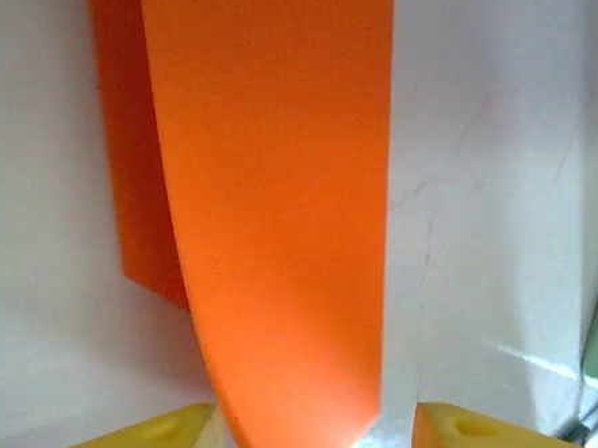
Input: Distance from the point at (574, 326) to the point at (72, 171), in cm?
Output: 39.7
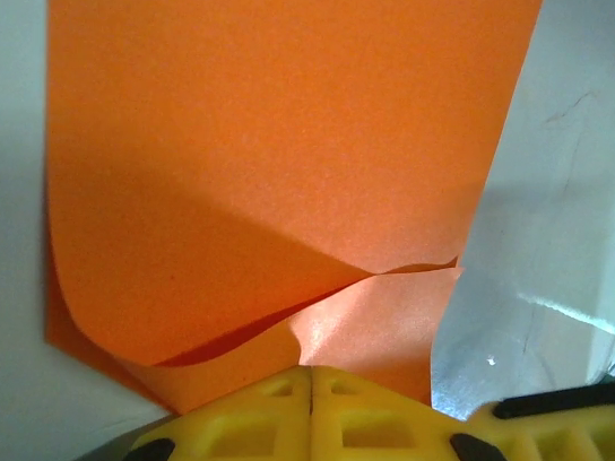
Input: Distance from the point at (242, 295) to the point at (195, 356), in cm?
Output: 1.2
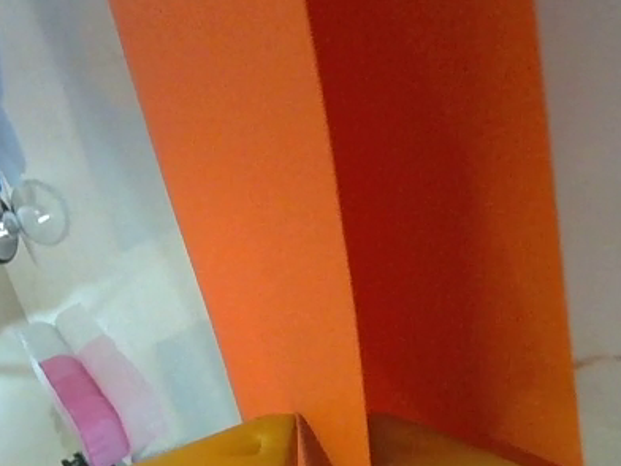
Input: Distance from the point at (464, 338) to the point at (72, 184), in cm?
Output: 19.4
